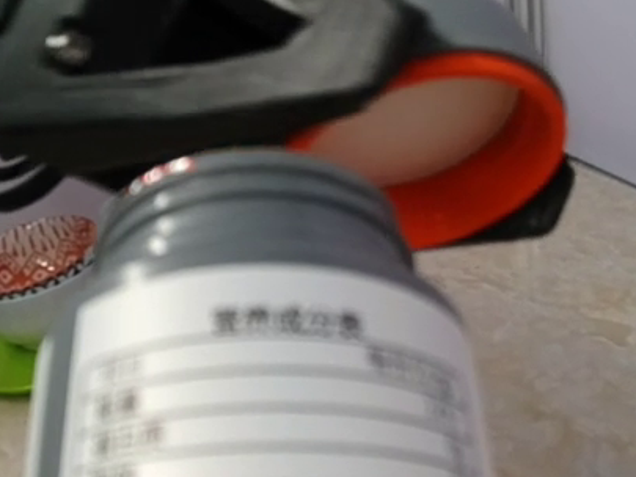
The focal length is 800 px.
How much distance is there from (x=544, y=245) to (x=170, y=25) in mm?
582

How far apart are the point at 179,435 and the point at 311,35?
0.218ft

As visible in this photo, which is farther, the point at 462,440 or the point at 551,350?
the point at 551,350

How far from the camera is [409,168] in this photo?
0.158 meters

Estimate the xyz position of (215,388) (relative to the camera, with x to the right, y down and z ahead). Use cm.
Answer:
(-0.9, 1.3, 6.7)

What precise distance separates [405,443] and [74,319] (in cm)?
3.6

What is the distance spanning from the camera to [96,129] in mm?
126

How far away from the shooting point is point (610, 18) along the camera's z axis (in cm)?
78.5

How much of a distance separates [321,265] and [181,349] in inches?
0.64

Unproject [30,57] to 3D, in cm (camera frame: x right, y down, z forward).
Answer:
(-5.1, -3.3, 13.5)

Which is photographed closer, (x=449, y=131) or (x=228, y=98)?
(x=228, y=98)

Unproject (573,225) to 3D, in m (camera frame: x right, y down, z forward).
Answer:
(0.231, -0.013, 0.710)

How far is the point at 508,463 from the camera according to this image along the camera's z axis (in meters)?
0.447

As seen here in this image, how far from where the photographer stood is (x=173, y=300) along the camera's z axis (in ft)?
0.236

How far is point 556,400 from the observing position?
19.35 inches

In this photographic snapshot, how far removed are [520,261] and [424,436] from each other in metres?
0.610

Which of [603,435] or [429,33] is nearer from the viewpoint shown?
[429,33]

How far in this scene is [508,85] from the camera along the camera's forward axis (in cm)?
13.6

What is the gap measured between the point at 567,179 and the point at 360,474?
0.098 meters

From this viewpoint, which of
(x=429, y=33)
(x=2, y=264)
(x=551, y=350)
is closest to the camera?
(x=429, y=33)

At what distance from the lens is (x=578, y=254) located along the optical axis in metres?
0.657

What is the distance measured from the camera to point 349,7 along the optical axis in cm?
11.0

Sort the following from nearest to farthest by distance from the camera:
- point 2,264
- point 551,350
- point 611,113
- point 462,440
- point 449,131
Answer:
point 462,440 < point 449,131 < point 551,350 < point 2,264 < point 611,113
